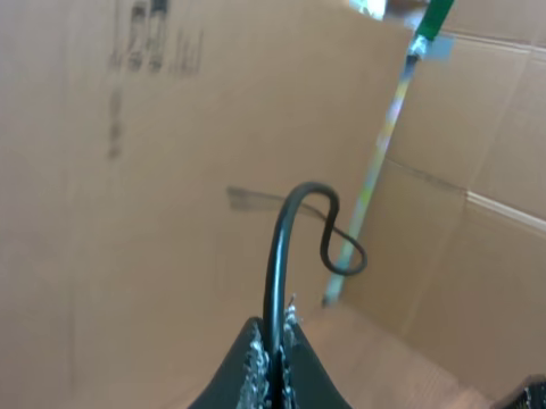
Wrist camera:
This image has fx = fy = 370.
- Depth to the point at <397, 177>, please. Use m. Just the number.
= 0.910
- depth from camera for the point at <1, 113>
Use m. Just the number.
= 0.336
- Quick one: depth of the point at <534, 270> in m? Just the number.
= 0.743
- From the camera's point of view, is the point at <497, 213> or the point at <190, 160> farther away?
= point at <497, 213>
